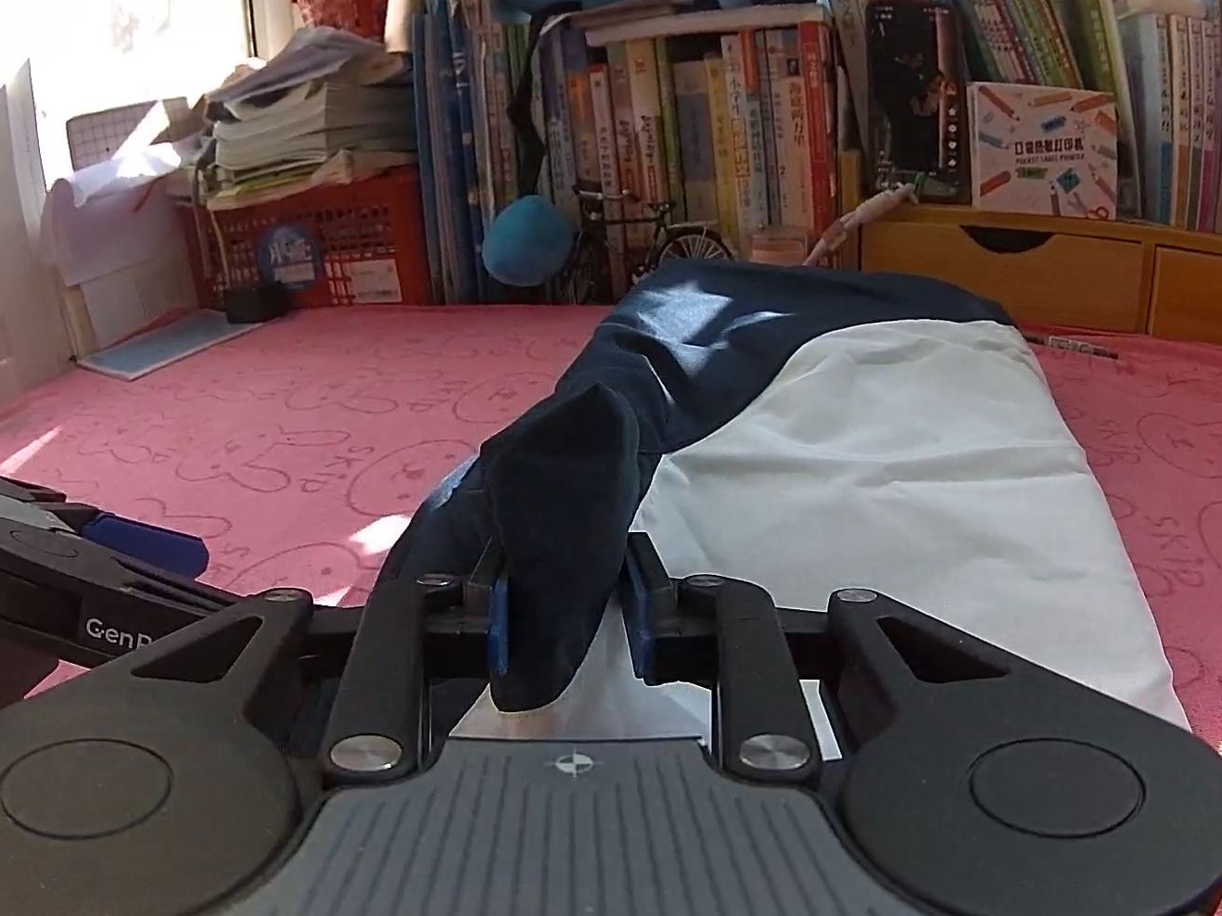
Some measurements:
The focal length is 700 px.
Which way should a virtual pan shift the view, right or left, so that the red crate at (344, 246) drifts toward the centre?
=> left
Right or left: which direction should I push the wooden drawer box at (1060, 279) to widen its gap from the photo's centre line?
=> right
